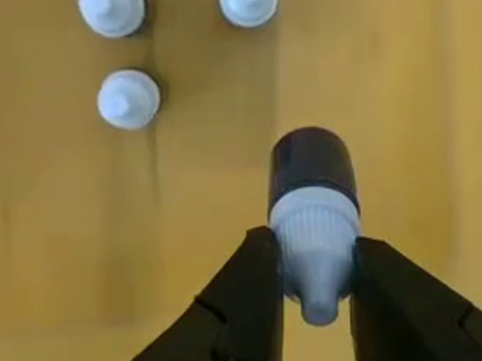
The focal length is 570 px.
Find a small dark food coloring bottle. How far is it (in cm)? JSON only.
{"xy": [314, 166], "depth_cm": 11.5}
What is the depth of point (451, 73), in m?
0.210
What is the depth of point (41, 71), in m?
0.200
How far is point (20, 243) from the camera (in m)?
0.212
